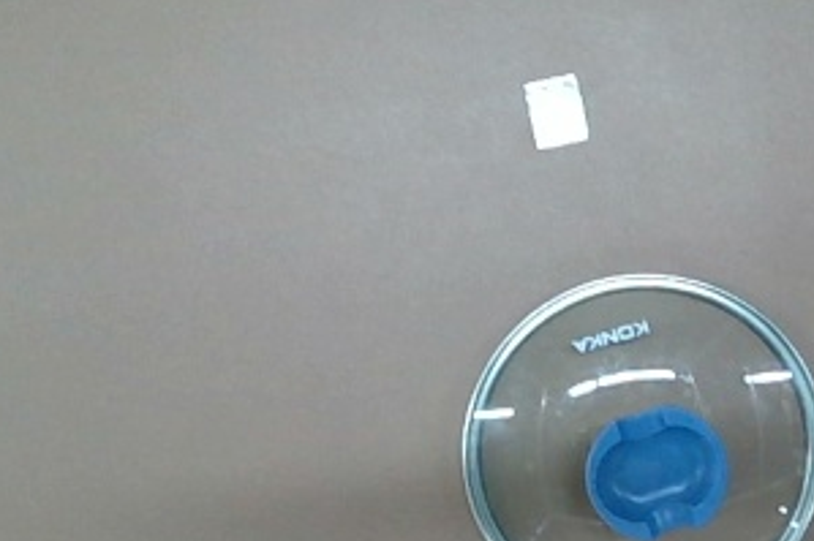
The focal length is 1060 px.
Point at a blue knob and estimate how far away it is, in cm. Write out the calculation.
Location: (657, 460)
Endpoints: (588, 492), (724, 454)
Size in pixels = sqrt((724 - 588)^2 + (492 - 454)^2) = 141 px
Actual size ≈ 6.1 cm
Depth = focal length * actual size / size in pixels = 1060 * 6.1 / 141 = 45.9 cm
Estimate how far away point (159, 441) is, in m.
0.51
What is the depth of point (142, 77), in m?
0.49
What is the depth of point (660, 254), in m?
0.50
